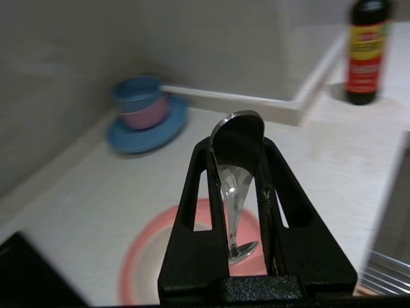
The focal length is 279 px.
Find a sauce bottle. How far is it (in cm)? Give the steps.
Position in the image: (364, 51)
Edge pixels: (349, 51), (383, 53)
Size in the image = √((383 − 349)² + (53 − 51)²) = 34 px
True size ≈ 5.3 cm
Distance from the camera = focal length × true size / size in the image = 279 × 5.3 / 34 = 43.5 cm
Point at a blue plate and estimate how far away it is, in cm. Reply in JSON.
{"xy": [147, 132], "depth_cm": 64.2}
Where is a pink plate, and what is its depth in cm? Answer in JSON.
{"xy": [147, 248], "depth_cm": 40.0}
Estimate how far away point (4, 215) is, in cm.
55.6
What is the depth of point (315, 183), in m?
0.427
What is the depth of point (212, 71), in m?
0.574
